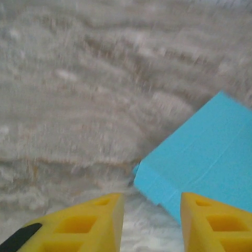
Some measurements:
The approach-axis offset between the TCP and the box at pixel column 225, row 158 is 14.2 cm.
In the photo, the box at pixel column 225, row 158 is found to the right of the gripper.
